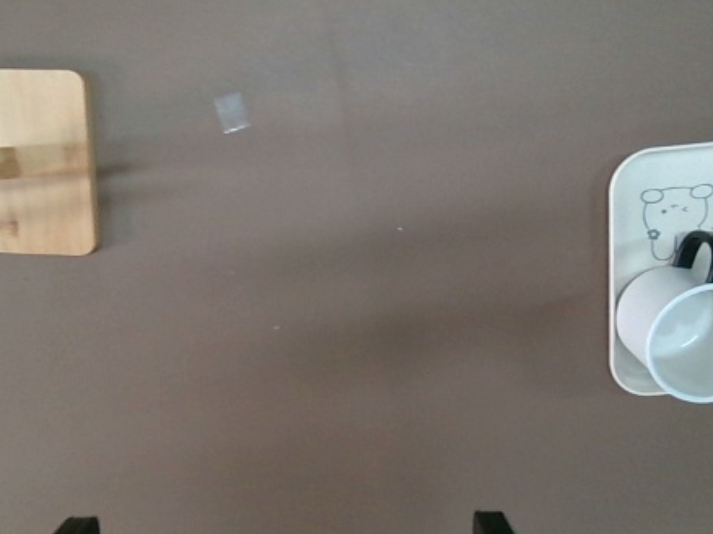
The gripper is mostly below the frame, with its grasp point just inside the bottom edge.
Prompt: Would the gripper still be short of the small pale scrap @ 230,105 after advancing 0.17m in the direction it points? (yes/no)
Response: Yes.

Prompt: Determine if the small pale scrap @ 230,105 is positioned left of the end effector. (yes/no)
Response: Yes.

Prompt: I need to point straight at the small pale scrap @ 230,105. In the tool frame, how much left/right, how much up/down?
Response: 0.076m left, 0.187m up.

